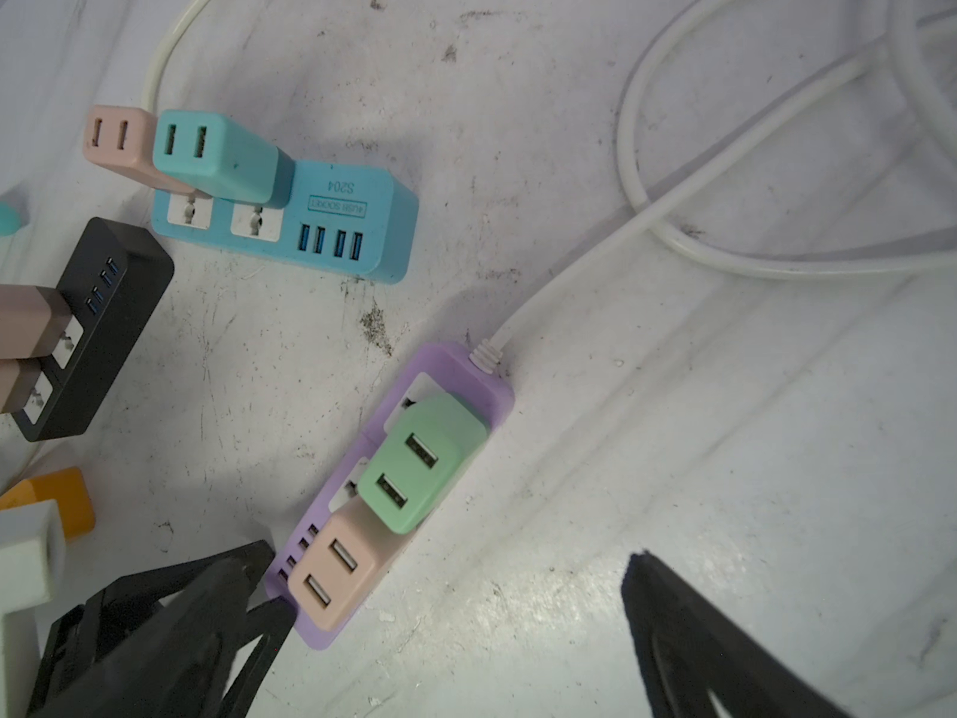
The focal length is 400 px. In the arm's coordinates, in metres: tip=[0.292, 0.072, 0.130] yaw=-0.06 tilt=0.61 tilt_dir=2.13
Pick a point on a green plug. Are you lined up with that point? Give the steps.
Green plug: at (426, 462)
Going straight down, the gripper lands at: (512, 458)
Gap right in the picture ≈ -0.024 m
Gap up in the picture ≈ 0.009 m
Picture right, in the arm's axes = (cos(yaw), sin(yaw)) = (cos(-0.06), sin(-0.06)) = (0.998, -0.060)
Picture up, in the arm's axes = (-sin(yaw), cos(yaw)) = (0.060, 0.998)
Move = gap right · picture right + gap up · picture up = -0.024 · (0.998, -0.060) + 0.009 · (0.060, 0.998) = (-0.023, 0.010) m
Goal = tip + move = (0.292, 0.072) + (-0.023, 0.010) = (0.269, 0.082) m
Length of the move = √((-0.023)² + 0.010²) = 0.025 m
Lined up (within 0.02 m)? 0.025 ≥ 0.02, so no
